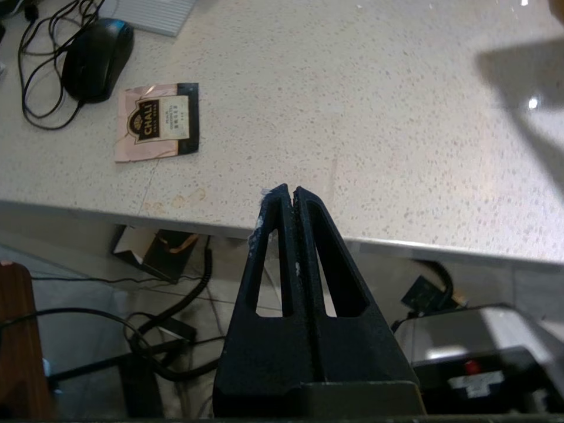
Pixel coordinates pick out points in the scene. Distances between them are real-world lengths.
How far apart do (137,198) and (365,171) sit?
23.1 cm

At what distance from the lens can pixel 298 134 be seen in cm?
39.1

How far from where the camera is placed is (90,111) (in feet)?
1.41

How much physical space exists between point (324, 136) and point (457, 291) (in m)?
0.97

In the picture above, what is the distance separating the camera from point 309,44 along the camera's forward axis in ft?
1.42

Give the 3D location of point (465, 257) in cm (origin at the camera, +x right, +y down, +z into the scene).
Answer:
(16.3, 4.1, 35.0)

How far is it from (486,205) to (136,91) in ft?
1.23

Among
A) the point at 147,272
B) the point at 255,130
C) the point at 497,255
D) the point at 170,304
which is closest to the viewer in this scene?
the point at 497,255

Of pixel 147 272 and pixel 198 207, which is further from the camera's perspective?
pixel 147 272

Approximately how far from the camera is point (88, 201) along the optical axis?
15.35 inches

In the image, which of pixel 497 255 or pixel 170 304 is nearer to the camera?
pixel 497 255

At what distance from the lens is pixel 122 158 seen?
396 mm

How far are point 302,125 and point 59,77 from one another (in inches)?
11.76

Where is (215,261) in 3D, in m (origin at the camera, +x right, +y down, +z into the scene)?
(-0.229, 0.173, 1.294)

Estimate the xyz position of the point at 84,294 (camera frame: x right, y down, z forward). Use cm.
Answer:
(-70.5, 29.6, 129.9)

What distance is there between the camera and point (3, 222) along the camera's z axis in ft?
2.21

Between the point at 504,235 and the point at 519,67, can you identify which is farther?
the point at 519,67

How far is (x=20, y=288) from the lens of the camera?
41.5 centimetres

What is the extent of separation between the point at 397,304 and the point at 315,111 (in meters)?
0.95

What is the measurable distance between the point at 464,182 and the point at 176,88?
311 millimetres

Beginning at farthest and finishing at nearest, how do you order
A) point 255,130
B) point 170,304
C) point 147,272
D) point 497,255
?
point 170,304
point 147,272
point 255,130
point 497,255

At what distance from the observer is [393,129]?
15.13 inches

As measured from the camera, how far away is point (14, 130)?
0.43m
